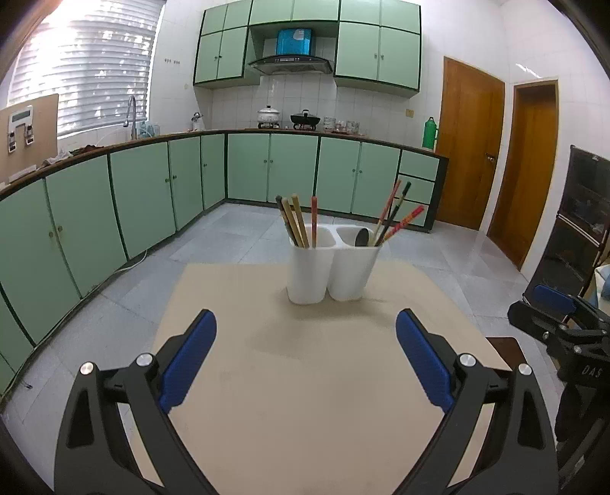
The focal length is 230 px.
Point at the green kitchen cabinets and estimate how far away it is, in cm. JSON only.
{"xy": [289, 167], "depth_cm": 207.4}
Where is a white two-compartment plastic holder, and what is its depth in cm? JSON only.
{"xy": [327, 266], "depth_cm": 36.4}
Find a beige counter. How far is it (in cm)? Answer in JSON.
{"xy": [305, 399], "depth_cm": 24.5}
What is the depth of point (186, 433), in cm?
17.8
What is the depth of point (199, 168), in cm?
171.9
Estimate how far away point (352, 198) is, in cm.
209.4
